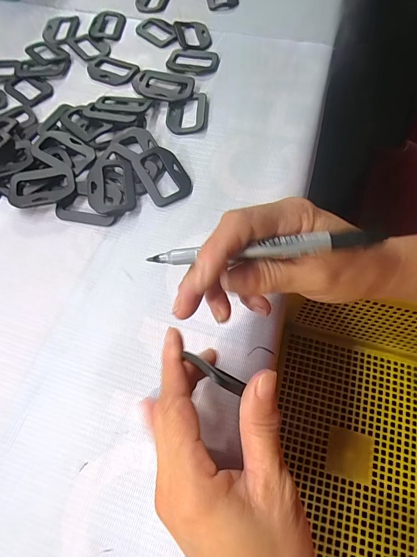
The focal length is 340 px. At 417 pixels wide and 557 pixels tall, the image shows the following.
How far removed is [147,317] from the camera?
10.37 inches

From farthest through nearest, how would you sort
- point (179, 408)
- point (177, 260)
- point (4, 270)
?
1. point (4, 270)
2. point (177, 260)
3. point (179, 408)

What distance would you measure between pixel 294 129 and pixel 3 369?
0.34m

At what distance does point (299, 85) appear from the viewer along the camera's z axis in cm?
37.7

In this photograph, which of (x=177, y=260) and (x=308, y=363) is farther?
(x=308, y=363)

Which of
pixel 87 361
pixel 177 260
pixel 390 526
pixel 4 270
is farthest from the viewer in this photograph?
pixel 390 526

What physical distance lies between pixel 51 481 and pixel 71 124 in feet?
1.06

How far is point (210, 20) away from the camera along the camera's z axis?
1.444 feet

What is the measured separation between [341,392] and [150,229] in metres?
0.28

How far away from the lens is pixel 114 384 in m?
0.24

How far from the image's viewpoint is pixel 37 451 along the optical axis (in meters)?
0.22

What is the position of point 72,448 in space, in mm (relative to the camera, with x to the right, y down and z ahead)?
(-91, 113, 224)

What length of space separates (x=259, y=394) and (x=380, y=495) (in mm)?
291

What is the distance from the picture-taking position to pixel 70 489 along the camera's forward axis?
214mm

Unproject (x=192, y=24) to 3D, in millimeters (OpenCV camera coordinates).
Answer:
(-21, -330, 437)

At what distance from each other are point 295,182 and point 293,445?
0.28 m

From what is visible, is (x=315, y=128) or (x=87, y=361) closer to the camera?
(x=87, y=361)

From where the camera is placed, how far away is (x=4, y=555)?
20.1cm

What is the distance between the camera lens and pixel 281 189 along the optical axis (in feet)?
1.03

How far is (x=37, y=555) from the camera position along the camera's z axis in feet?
0.66

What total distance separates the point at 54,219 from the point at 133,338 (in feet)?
0.47

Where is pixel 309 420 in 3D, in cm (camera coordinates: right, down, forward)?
(11.2, 15.8, 37.4)

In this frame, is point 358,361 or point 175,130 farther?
point 358,361
